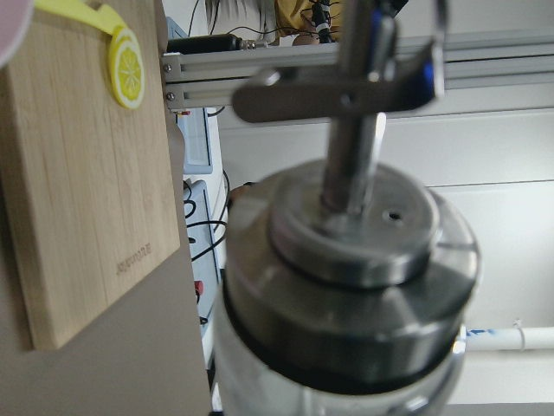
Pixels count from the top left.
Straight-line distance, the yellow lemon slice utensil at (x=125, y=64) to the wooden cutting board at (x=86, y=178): 4.5 inches.
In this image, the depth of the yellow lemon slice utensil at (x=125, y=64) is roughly 13.6 inches.
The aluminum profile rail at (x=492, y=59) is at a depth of 18.3 inches.
